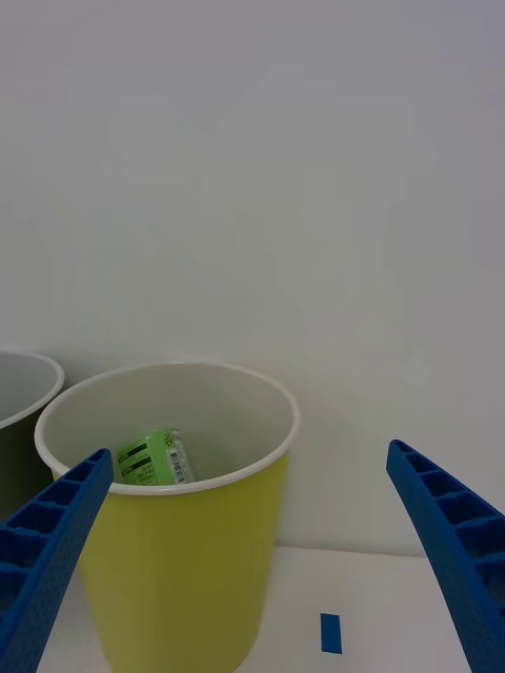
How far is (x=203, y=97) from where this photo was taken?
0.36 metres

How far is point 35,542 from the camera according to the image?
10.0 centimetres

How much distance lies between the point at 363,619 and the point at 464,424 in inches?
8.79

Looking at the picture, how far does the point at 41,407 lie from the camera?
338 mm

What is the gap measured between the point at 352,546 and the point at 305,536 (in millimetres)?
59

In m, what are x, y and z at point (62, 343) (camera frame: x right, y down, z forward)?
(-0.202, 0.004, 0.448)

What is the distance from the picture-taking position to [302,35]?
1.098 feet

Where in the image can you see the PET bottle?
(156, 461)

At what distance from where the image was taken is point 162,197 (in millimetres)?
387

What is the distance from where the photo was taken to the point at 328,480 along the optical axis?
47.1 centimetres

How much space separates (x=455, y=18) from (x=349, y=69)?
83mm

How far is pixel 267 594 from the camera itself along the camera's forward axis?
0.44m

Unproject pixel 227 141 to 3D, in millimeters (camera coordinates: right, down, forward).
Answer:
(-18, -176, 365)

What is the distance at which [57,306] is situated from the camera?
0.43 m

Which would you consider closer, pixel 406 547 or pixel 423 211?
pixel 423 211

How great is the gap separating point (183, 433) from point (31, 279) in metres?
0.23

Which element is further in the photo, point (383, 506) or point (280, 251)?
point (383, 506)

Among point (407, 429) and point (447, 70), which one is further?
point (407, 429)
